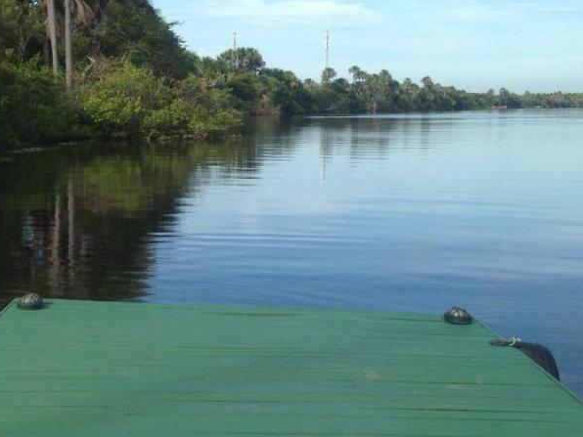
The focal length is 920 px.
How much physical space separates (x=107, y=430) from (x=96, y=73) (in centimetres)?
4727

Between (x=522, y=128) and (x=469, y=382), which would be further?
(x=522, y=128)

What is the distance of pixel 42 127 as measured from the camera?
38780 millimetres

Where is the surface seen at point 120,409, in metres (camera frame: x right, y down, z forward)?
(-0.97, 1.08, 5.11)

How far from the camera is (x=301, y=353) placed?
21.5ft

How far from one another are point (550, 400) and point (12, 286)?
7.67 metres

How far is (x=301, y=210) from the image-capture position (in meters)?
20.5

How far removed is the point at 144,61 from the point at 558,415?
2251 inches

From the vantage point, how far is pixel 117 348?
21.5 ft

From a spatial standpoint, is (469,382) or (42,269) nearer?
(469,382)

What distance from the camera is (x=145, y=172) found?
29.3m

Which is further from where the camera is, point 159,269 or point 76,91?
point 76,91

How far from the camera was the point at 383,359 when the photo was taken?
647 cm

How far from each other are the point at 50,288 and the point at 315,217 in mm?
8748

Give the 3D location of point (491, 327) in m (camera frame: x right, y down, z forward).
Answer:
(2.18, 1.20, 10.32)

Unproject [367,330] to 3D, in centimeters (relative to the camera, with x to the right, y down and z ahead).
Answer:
(60, 90, 742)

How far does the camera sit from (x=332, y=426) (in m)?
4.91

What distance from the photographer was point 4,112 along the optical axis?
31.3 metres

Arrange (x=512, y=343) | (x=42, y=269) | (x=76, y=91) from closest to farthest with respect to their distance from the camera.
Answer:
(x=512, y=343)
(x=42, y=269)
(x=76, y=91)

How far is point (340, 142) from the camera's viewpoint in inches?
2032

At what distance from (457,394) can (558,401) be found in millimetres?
586

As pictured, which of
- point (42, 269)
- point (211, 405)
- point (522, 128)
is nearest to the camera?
point (211, 405)

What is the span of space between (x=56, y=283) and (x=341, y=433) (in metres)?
7.70
